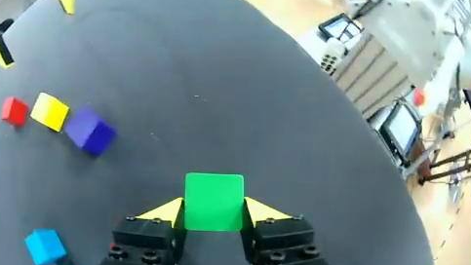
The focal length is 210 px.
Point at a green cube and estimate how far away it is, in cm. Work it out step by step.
Pixel: (214, 201)
Opposite edges: (183, 201), (243, 204)
Size in pixels = sqrt((243 - 183)^2 + (204 - 201)^2) = 60 px
Actual size ≈ 3.1 cm
Depth = focal length * actual size / size in pixels = 210 * 3.1 / 60 = 10.8 cm
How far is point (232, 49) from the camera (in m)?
0.204
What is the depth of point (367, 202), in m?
0.142
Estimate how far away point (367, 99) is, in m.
0.427
